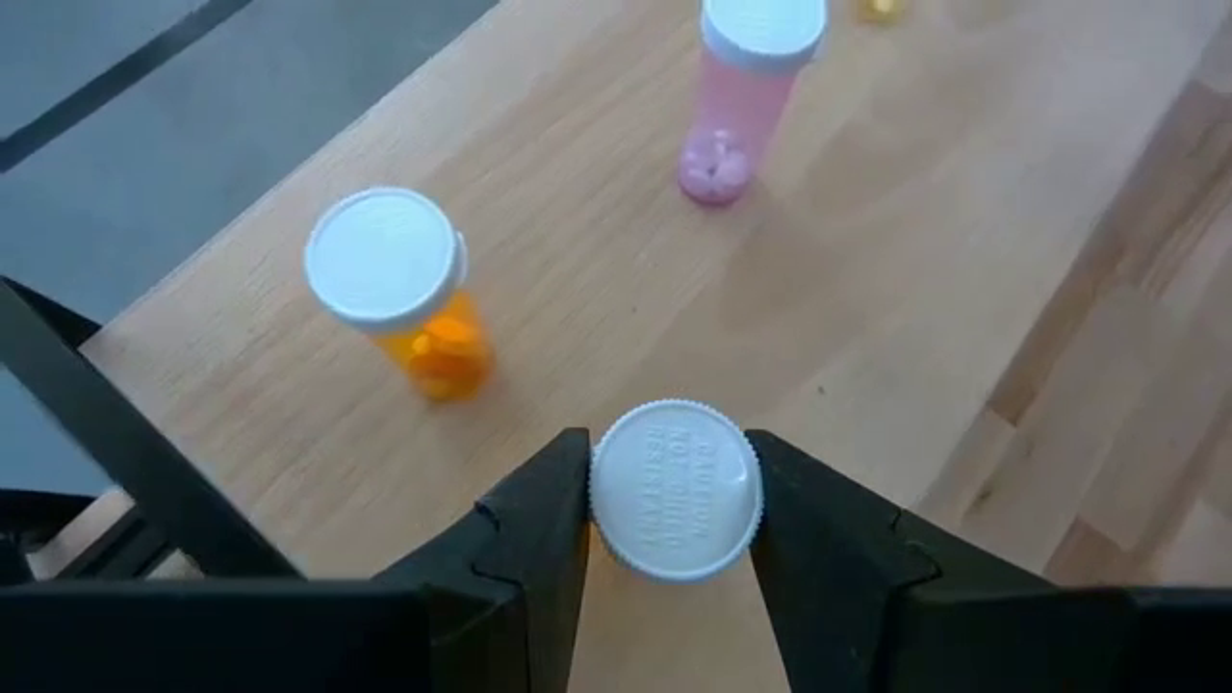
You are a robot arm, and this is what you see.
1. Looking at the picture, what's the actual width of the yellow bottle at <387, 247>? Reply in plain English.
roughly 2.4 centimeters
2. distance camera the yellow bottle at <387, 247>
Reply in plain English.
It's roughly 10.9 centimeters from the lens.
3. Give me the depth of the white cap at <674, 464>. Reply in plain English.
That's 9.4 centimeters.
